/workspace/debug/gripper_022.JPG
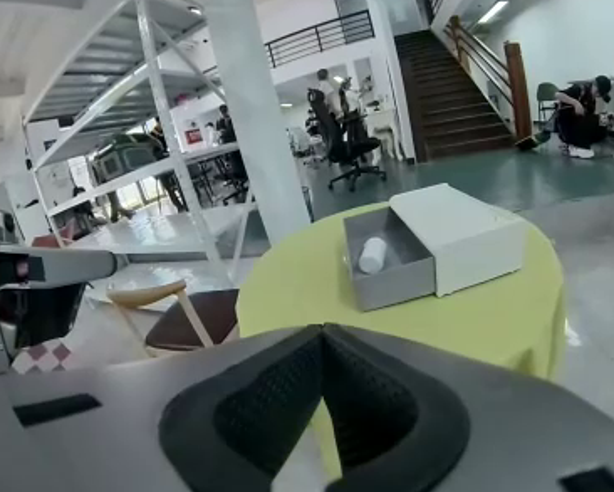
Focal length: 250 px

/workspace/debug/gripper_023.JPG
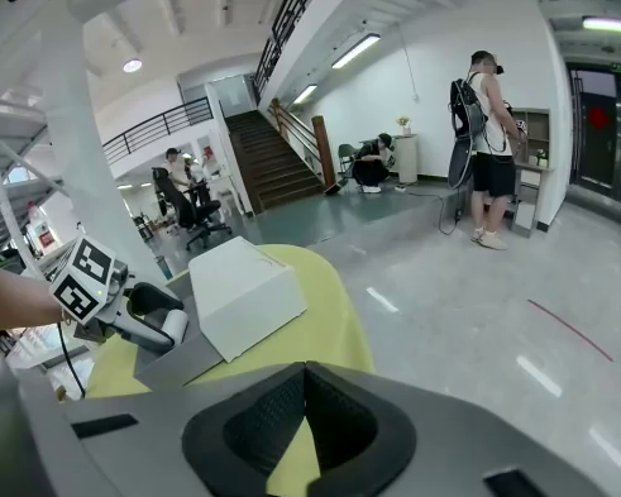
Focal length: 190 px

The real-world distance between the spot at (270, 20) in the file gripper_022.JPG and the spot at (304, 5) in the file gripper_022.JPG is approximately 1.11 meters.
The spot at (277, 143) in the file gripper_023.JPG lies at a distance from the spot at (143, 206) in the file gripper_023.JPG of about 4.93 meters.
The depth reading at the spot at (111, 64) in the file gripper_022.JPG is 1.30 meters.
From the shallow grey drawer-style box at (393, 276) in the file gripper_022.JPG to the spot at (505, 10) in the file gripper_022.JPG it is 6.10 meters.
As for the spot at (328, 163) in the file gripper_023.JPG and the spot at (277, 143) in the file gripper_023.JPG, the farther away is the spot at (277, 143) in the file gripper_023.JPG.
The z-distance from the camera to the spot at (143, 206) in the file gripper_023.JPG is 5.15 meters.
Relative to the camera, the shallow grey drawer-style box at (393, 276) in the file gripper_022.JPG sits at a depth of 0.33 meters.
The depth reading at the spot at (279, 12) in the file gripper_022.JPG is 5.53 meters.
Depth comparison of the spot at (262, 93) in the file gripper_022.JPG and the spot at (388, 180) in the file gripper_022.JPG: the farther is the spot at (388, 180) in the file gripper_022.JPG.
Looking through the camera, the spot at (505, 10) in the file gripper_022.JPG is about 2.65 meters away.
